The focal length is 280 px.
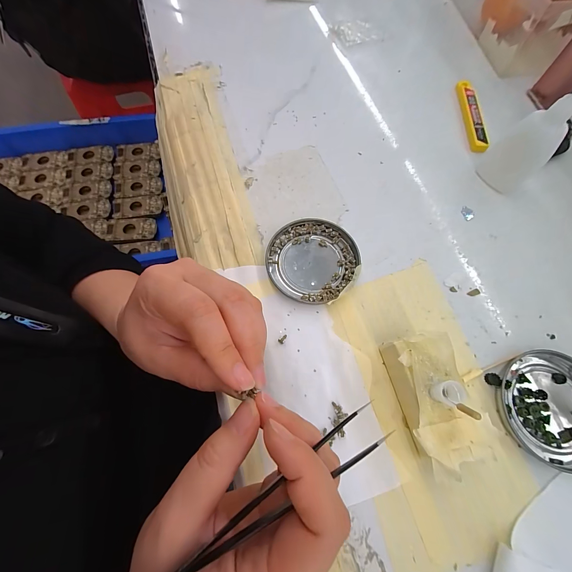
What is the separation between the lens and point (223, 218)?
10.28 inches

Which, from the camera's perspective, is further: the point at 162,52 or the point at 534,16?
the point at 162,52

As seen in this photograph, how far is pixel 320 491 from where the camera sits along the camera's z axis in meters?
0.11

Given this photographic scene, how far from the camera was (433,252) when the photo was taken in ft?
0.84

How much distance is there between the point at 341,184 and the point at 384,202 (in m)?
0.05

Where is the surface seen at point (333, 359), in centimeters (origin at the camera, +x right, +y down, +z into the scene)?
(3.8, 5.7, 22.2)

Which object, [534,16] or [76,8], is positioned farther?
[76,8]

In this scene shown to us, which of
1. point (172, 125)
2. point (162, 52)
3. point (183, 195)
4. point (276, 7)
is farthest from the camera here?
point (276, 7)

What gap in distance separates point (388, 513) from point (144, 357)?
18.5cm

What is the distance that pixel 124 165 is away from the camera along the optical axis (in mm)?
641

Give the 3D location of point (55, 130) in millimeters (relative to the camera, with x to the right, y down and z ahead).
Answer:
(-516, -349, 633)

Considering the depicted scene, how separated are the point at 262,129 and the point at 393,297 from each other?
0.23m

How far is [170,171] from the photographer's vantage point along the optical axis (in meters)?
0.29

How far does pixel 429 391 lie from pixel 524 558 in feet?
0.37

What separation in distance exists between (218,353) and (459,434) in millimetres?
155

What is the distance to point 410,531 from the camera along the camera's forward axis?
0.18m

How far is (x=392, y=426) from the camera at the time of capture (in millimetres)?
204

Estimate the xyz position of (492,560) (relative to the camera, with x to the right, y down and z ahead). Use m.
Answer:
(0.128, 0.171, 0.176)

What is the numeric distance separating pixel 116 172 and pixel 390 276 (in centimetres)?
66.4

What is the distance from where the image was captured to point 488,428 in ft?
0.57

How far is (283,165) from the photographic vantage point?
0.963 feet

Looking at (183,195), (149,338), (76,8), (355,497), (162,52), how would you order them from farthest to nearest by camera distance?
(76,8) > (162,52) > (183,195) > (355,497) > (149,338)
